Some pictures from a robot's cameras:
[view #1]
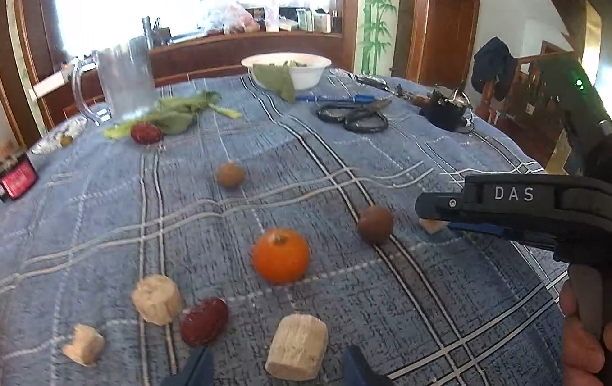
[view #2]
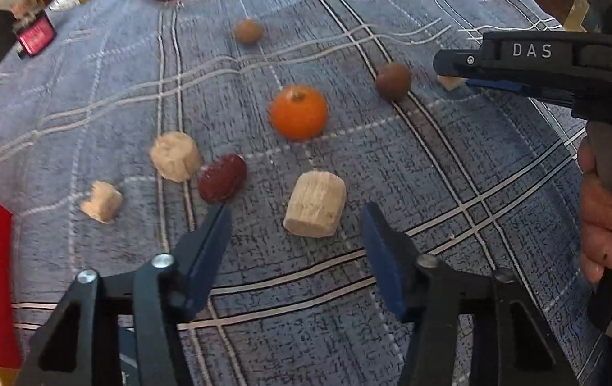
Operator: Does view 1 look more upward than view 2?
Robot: yes
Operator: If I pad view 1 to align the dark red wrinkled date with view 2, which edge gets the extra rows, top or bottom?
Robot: bottom
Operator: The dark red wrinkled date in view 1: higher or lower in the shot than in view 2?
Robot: lower
